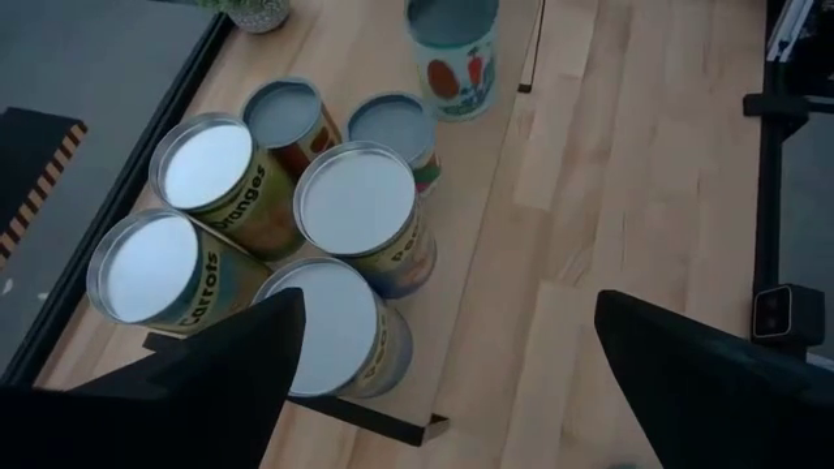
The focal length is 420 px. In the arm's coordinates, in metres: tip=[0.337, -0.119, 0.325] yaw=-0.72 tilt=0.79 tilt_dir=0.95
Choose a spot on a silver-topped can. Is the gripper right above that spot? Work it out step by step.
Silver-topped can: at (392, 121)
Where the gripper would land: (468, 401)
Offset right in the picture ≈ -0.043 m
Offset up in the picture ≈ 0.170 m
Picture right, in the arm's axes = (cos(yaw), sin(yaw)) = (cos(-0.72), sin(-0.72)) = (0.752, -0.659)
Picture up, in the arm's axes = (-sin(yaw), cos(yaw)) = (0.659, 0.752)
Move = offset right × picture right + offset up × picture up = -0.043 × (0.752, -0.659) + 0.170 × (0.659, 0.752) = (0.080, 0.156) m
New position = tip + move = (0.337, -0.119) + (0.080, 0.156) = (0.417, 0.037) m
Distance to move = √(0.080² + 0.156²) = 0.175 m
Lined up (within 0.02 m)? 0.175 ≥ 0.02, so no
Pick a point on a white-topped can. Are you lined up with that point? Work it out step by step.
White-topped can: at (360, 219)
Where the gripper would land: (468, 401)
Offset right in the picture ≈ -0.052 m
Offset up in the picture ≈ 0.076 m
Picture right, in the arm's axes = (cos(yaw), sin(yaw)) = (cos(-0.72), sin(-0.72)) = (0.752, -0.659)
Picture up, in the arm's axes = (-sin(yaw), cos(yaw)) = (0.659, 0.752)
Move = offset right × picture right + offset up × picture up = -0.052 × (0.752, -0.659) + 0.076 × (0.659, 0.752) = (0.011, 0.091) m
New position = tip + move = (0.337, -0.119) + (0.011, 0.091) = (0.348, -0.028) m
Distance to move = √(0.011² + 0.091²) = 0.092 m
Lined up (within 0.02 m)? 0.092 ≥ 0.02, so no
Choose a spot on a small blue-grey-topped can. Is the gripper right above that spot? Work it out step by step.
Small blue-grey-topped can: at (450, 24)
Where the gripper would land: (468, 401)
Offset right in the picture ≈ 0.001 m
Offset up in the picture ≈ 0.225 m
Picture right, in the arm's axes = (cos(yaw), sin(yaw)) = (cos(-0.72), sin(-0.72)) = (0.752, -0.659)
Picture up, in the arm's axes = (-sin(yaw), cos(yaw)) = (0.659, 0.752)
Move = offset right × picture right + offset up × picture up = 0.001 × (0.752, -0.659) + 0.225 × (0.659, 0.752) = (0.149, 0.169) m
New position = tip + move = (0.337, -0.119) + (0.149, 0.169) = (0.486, 0.050) m
Distance to move = √(0.149² + 0.169²) = 0.225 m
Lined up (within 0.02 m)? 0.225 ≥ 0.02, so no
